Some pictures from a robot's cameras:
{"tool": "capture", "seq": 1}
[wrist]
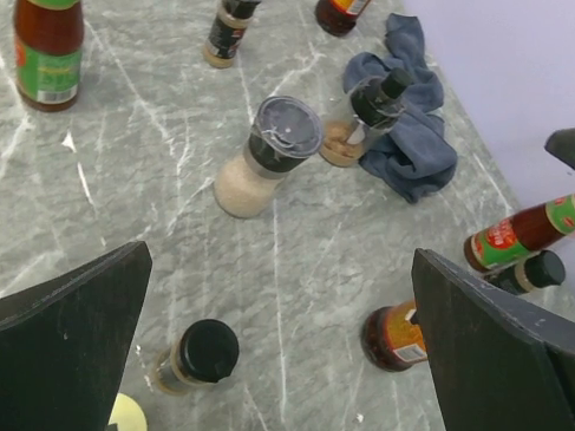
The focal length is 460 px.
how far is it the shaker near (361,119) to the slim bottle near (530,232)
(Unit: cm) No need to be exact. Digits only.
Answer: 24
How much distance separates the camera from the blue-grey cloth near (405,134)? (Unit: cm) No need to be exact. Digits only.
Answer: 58
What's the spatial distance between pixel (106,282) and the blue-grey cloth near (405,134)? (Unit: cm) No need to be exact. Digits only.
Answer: 51
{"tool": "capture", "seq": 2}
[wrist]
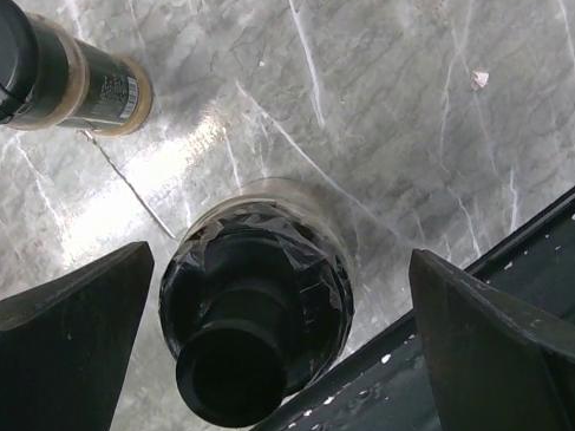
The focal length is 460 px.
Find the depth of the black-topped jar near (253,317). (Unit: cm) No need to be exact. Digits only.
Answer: 11
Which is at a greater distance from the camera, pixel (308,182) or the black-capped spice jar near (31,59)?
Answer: pixel (308,182)
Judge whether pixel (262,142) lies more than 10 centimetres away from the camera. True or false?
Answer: True
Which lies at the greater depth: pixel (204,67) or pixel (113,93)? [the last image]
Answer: pixel (204,67)
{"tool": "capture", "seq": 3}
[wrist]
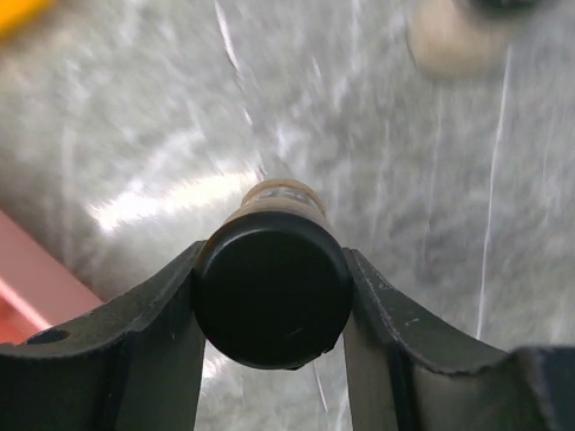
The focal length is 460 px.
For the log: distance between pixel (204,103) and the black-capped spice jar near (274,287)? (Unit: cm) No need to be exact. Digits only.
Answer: 23
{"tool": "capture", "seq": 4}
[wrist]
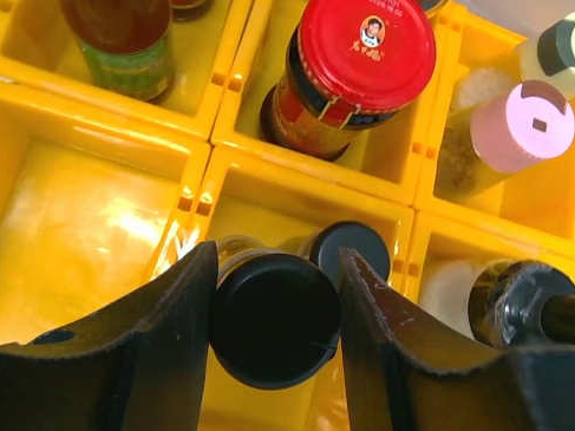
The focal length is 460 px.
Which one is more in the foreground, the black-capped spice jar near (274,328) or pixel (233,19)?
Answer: black-capped spice jar near (274,328)
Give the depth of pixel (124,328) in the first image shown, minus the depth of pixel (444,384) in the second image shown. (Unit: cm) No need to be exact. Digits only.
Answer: 2
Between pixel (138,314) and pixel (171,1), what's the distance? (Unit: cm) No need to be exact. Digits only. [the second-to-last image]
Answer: 28
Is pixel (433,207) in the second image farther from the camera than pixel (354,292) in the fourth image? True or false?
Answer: True
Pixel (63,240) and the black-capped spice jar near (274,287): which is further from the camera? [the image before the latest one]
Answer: pixel (63,240)
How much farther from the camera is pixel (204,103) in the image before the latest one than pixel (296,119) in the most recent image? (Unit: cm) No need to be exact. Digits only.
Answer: 6
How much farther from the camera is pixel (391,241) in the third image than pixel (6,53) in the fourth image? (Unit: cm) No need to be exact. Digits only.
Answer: 8
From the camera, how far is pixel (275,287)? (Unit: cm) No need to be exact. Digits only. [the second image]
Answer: 12
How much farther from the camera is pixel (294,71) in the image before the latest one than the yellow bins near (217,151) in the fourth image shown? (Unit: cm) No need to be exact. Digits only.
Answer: 7
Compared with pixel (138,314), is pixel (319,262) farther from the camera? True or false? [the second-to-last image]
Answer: True
